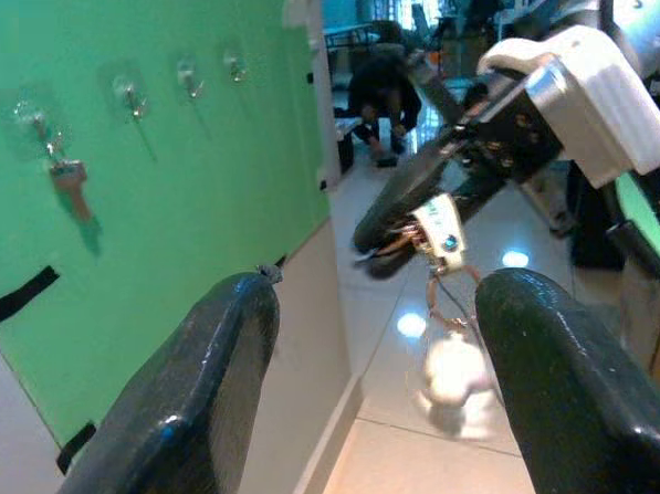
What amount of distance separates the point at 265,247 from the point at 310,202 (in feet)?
0.518

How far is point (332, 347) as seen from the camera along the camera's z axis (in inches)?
36.71

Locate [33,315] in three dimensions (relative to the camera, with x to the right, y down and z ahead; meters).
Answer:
(-0.224, 0.052, 0.343)

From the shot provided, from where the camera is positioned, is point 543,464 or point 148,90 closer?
point 543,464

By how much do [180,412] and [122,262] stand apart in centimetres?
39.4

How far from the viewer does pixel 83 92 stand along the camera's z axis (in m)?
0.366

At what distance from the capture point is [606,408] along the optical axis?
58 mm

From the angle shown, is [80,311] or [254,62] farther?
[254,62]

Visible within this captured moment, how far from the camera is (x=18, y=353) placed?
33.4 cm

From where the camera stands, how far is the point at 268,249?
0.665 metres

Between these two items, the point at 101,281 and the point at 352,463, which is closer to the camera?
the point at 101,281

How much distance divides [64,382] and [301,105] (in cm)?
51.7

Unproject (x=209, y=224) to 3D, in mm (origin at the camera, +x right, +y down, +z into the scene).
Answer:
(-140, -25, 526)

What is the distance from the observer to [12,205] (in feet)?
1.053

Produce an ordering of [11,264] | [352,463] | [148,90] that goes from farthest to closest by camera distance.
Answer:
[352,463] > [148,90] > [11,264]

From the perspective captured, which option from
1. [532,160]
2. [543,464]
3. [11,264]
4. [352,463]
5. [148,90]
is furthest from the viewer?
[352,463]

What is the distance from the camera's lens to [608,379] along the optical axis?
6.1 centimetres

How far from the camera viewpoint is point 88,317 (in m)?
0.386

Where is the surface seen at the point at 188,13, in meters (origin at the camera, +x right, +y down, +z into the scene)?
(-0.148, -0.244, 0.471)

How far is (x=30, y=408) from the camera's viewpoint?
345 millimetres

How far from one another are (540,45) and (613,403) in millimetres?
150

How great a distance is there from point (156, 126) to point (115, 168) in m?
0.067

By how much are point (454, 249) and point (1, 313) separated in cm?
31.9
